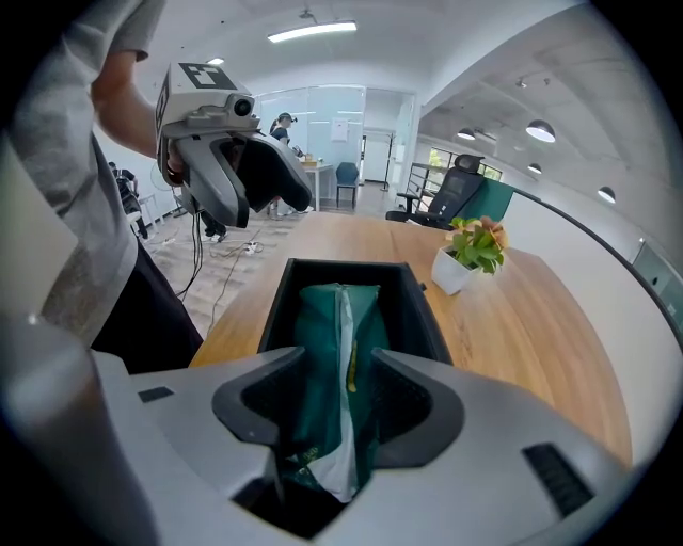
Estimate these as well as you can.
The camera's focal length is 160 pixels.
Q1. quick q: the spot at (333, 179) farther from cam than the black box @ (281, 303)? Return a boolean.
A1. True

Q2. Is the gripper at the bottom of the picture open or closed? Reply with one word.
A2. Open

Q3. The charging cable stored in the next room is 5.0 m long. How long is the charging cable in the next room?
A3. The charging cable is 5.0 m long.

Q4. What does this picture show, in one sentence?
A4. It shows a gripper's view of a green package in a black box on a wooden table, in an office with a person holding another gripper.

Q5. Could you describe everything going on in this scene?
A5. A gripper reaches toward a dark green package sitting in a black box on a wooden table, with a small potted plant nearby. On the left, someone in a grey shirt holds a second gripper. Behind them is a bright office with chairs, hanging lamps, glass partitions and other people.

